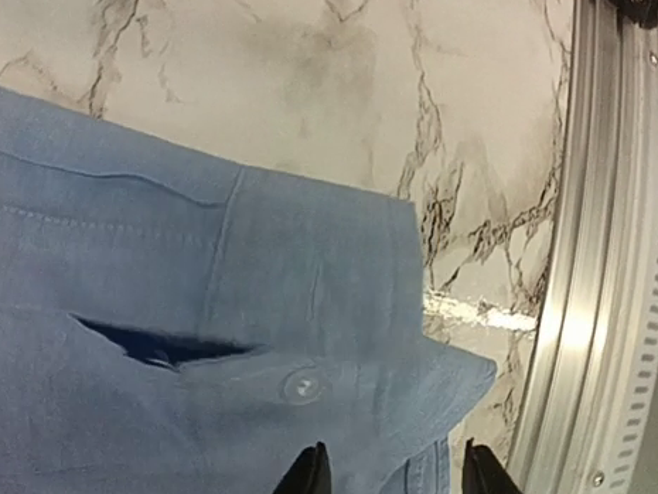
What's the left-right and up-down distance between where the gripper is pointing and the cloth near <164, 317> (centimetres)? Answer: 6.9 left, 0.7 up
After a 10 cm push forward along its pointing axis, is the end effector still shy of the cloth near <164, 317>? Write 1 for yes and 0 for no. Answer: 0
